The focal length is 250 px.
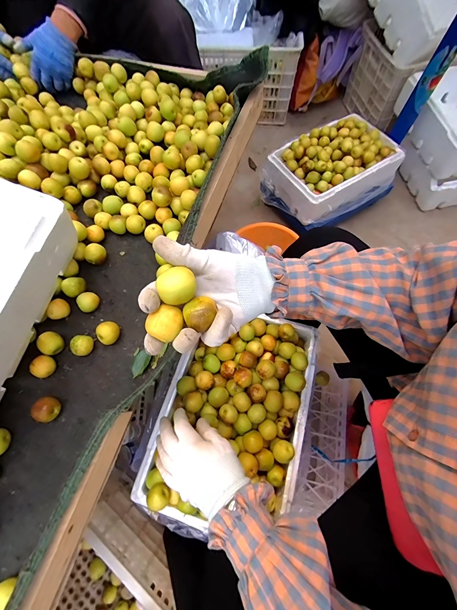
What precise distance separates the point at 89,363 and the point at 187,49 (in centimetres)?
95.7

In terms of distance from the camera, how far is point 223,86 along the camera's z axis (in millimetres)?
584

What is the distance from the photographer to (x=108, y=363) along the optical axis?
0.39m

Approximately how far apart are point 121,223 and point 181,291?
1.014 feet

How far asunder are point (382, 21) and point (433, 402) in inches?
56.72

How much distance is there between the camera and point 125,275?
449 mm

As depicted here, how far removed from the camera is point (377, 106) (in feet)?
3.47

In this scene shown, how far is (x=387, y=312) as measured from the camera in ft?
0.88

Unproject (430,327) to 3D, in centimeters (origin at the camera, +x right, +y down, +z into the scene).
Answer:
(21.3, 2.4, 26.6)

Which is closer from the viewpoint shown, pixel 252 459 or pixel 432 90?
pixel 252 459

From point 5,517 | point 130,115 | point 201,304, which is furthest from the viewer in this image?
point 130,115

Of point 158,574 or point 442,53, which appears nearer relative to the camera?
point 158,574

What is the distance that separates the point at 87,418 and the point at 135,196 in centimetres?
39.0

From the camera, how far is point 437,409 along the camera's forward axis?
229mm

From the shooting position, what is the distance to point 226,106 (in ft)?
1.92

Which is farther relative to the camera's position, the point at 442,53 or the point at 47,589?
the point at 442,53

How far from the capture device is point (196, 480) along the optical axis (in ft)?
1.03

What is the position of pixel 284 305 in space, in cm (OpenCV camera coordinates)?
(6.4, 0.1, 29.1)

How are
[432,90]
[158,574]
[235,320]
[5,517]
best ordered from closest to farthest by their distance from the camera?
1. [235,320]
2. [5,517]
3. [158,574]
4. [432,90]

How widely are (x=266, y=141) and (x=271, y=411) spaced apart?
1197 millimetres

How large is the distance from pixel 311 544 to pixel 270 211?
3.196 feet

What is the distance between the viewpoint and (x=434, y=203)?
89.7 cm

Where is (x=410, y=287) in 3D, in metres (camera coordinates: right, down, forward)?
(0.202, -0.019, 0.280)
